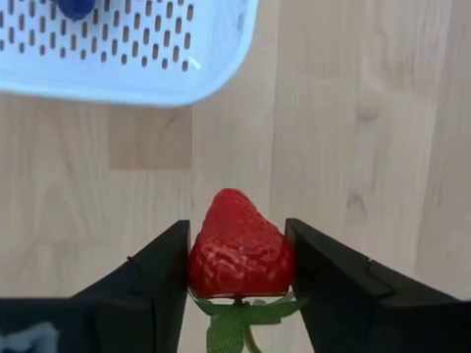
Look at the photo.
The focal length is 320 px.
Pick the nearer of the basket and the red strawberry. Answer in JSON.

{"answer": "red strawberry"}

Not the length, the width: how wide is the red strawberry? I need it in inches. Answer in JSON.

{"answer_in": 1.1}

